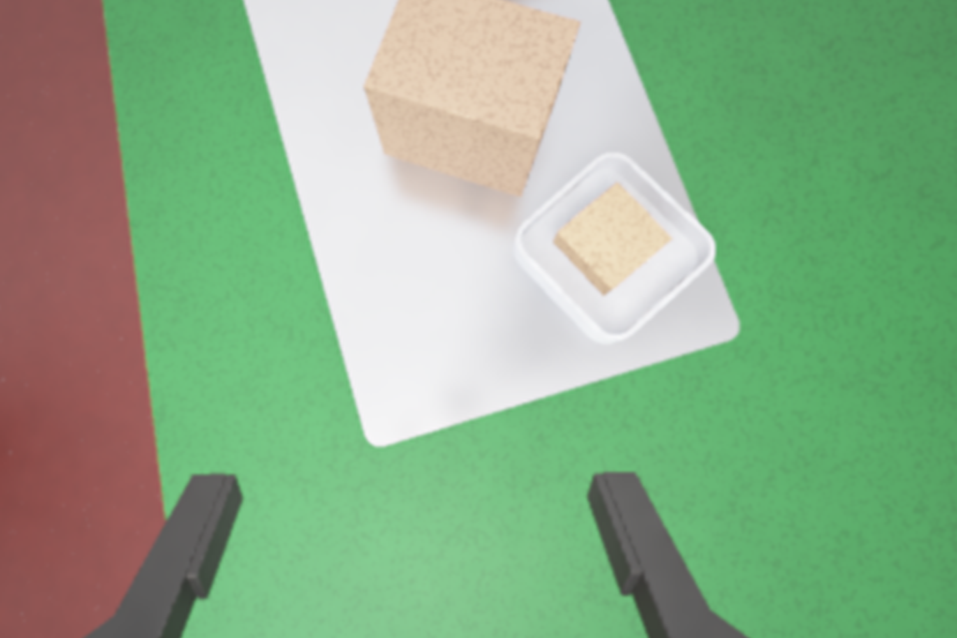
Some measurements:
how much further does the gripper need to advance to be level with the box seen at (611, 239) -> 254 mm.
Could you estimate how far pixel (387, 604) is from the camera? -> 367 mm.
The box seen at (611, 239), relative to the gripper: left side or right side? -> Right.
